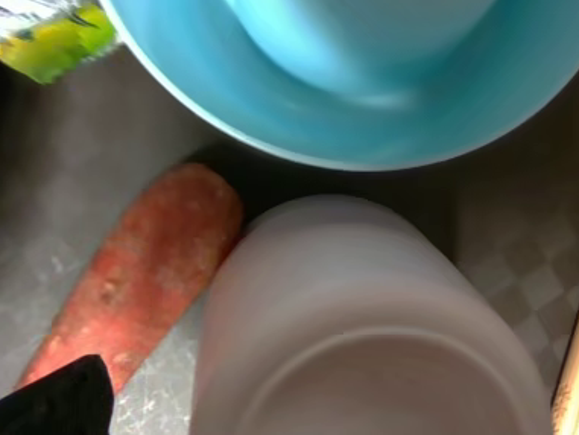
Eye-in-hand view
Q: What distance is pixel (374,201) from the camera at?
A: around 15 centimeters
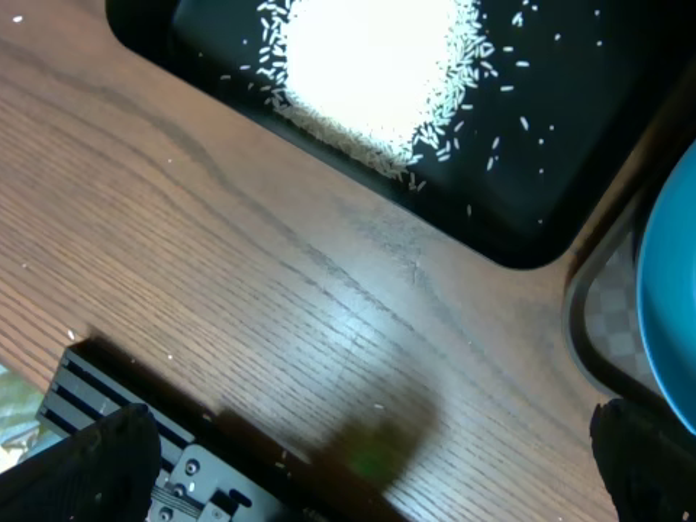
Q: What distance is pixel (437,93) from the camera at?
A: around 25 centimeters
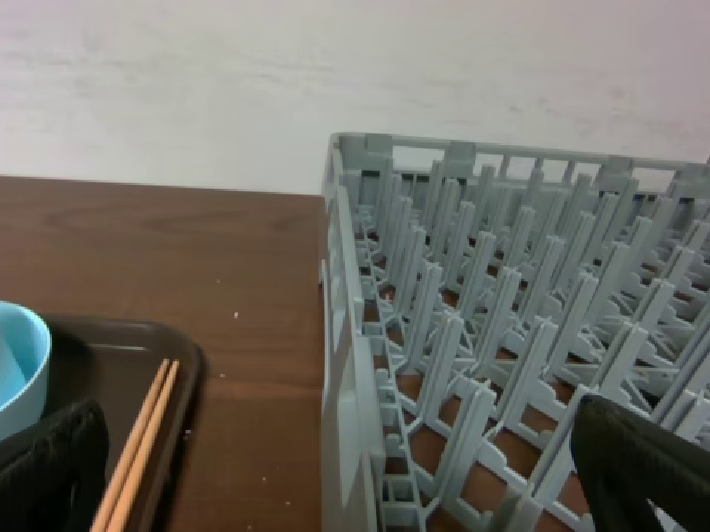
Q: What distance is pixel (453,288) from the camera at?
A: around 46 centimeters
